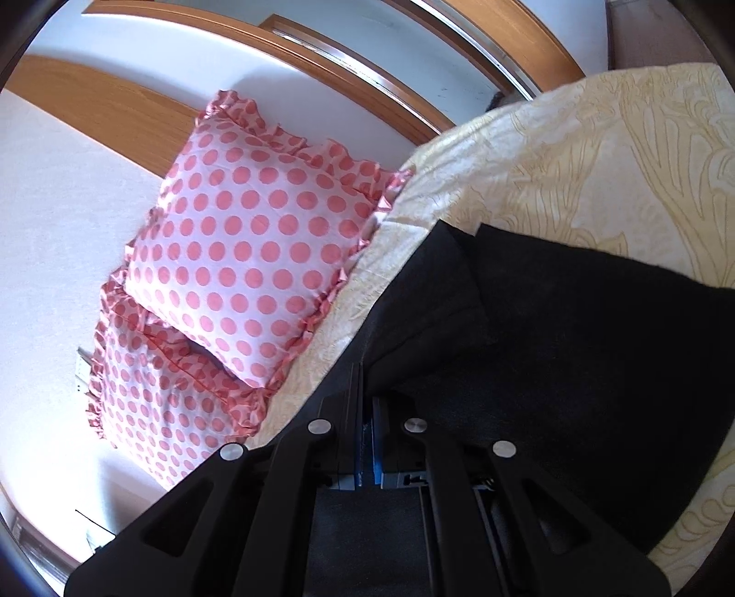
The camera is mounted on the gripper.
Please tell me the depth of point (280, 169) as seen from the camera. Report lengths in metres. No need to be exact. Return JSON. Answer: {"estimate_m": 0.38}
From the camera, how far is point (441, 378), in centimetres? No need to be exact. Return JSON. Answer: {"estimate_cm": 13}
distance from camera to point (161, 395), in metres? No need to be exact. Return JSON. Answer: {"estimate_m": 0.44}
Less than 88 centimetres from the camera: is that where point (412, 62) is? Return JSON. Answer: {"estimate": false}
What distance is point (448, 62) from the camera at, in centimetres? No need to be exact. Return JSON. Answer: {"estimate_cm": 184}
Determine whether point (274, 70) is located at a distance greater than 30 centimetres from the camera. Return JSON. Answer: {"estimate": true}
